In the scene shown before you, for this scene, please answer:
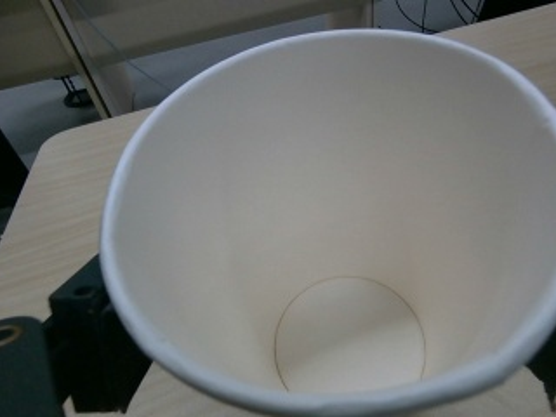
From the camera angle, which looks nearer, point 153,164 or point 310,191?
point 153,164

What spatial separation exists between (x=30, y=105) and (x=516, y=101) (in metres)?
2.547

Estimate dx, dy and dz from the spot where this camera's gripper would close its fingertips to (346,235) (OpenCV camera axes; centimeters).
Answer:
(0.6, 0.2, 1.0)

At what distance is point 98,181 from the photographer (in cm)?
26.4

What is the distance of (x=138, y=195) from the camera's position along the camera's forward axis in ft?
0.247

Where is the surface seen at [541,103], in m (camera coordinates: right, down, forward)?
(0.045, -0.018, 0.062)

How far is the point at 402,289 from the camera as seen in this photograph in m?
0.126

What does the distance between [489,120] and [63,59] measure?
1728mm

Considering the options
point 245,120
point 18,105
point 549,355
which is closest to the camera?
point 549,355

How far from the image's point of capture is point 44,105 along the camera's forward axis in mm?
2103

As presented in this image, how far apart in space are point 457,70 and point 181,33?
1.622 metres

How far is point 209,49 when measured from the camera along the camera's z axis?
200.7 centimetres

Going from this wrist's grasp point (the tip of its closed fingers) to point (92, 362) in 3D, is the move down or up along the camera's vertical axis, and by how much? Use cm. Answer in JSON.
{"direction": "down", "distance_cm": 2.1}

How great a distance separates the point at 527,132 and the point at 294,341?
0.338 ft

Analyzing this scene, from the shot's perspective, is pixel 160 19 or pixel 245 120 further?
pixel 160 19

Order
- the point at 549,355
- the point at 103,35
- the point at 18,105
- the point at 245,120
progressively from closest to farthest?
the point at 549,355, the point at 245,120, the point at 103,35, the point at 18,105

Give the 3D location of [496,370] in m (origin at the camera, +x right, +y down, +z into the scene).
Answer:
(0.025, 0.019, 0.042)

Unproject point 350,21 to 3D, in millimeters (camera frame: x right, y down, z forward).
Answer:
(325, -836, 1660)

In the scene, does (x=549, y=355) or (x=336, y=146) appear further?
(x=336, y=146)

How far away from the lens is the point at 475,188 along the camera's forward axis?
80 mm

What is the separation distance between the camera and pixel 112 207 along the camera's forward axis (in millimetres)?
70

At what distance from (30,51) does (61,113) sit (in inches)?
23.88

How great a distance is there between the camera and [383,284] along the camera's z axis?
135 mm

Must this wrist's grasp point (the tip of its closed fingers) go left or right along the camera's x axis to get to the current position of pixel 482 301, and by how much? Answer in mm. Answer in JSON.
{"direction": "right", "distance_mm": 27}

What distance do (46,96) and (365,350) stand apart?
254.3 centimetres

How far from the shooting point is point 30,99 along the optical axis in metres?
2.176

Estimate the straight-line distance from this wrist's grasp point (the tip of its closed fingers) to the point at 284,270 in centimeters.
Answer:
2.7
